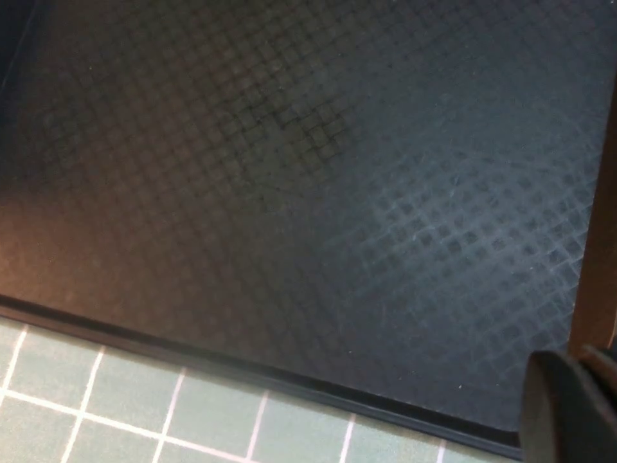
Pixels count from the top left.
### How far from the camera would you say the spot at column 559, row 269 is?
30.2 cm from the camera.

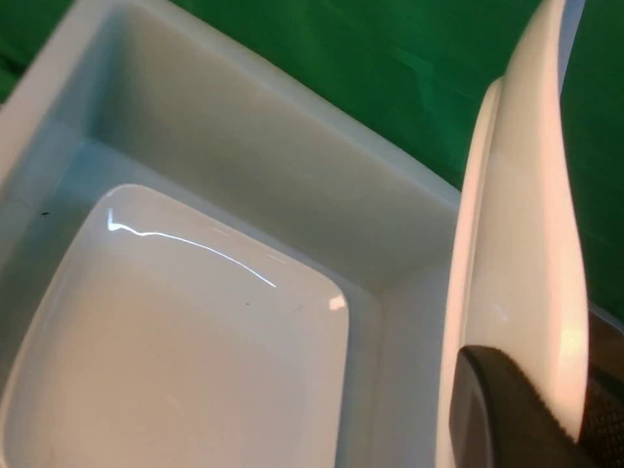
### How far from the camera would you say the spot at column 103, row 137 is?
47.4 cm from the camera.

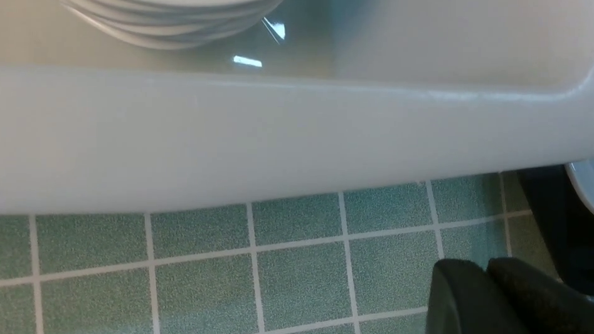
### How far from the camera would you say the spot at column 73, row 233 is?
23.8 cm from the camera.

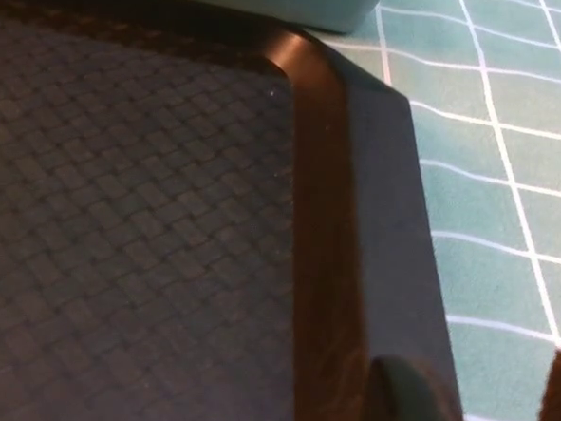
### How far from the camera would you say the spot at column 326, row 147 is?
32.5 cm from the camera.

